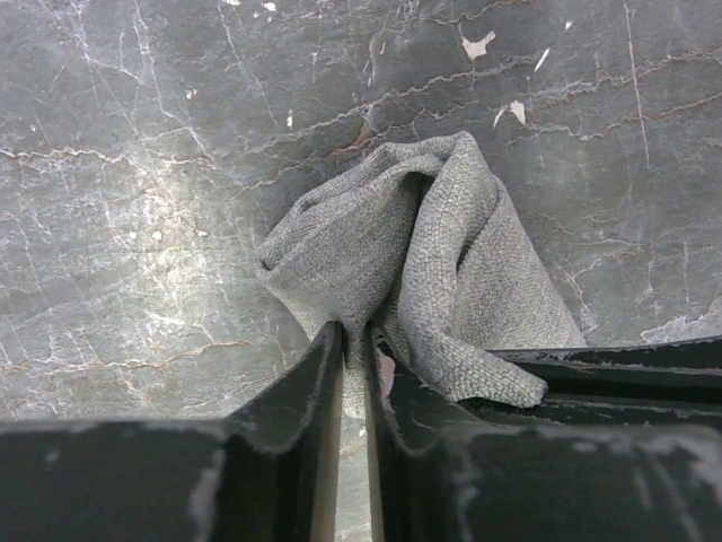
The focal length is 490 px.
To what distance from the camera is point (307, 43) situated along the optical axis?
0.480 feet

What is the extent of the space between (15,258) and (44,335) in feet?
0.088

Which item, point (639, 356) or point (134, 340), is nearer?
point (639, 356)

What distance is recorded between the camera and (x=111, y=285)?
157mm

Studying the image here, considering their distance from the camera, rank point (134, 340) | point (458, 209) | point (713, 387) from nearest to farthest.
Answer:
point (713, 387)
point (458, 209)
point (134, 340)

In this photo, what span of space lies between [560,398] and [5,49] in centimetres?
16.7

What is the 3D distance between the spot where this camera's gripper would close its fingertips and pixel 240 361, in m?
0.047

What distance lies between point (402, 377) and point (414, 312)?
0.045ft

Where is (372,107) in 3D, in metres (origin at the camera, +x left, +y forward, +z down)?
(-0.004, 0.155, -0.052)

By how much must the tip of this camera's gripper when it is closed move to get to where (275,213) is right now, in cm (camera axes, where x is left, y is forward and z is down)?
(2.5, 1.0, -3.8)

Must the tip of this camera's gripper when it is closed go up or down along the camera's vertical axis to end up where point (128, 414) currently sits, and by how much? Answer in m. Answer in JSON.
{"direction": "down", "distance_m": 0.032}

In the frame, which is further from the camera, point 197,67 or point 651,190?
point 651,190

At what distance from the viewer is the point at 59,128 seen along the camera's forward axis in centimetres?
14.2

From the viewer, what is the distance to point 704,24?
0.164 meters

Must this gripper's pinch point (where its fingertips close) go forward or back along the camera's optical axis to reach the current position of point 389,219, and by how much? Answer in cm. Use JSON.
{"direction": "back", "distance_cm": 2.0}

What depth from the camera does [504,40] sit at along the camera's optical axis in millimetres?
155

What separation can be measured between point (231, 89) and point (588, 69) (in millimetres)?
116

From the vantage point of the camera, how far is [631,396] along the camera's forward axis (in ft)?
0.272

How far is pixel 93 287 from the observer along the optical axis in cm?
15.7

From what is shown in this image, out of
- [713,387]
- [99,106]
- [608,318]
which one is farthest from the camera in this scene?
[608,318]

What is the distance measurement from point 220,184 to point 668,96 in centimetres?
15.6

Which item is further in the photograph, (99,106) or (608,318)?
(608,318)

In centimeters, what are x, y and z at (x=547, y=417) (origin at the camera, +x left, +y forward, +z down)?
(-3.3, 8.6, 2.6)

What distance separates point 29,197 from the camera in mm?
146

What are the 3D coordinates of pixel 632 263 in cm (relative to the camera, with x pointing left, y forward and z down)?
(-10.3, 18.5, -0.3)

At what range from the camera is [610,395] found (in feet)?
0.279

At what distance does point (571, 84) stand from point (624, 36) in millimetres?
23
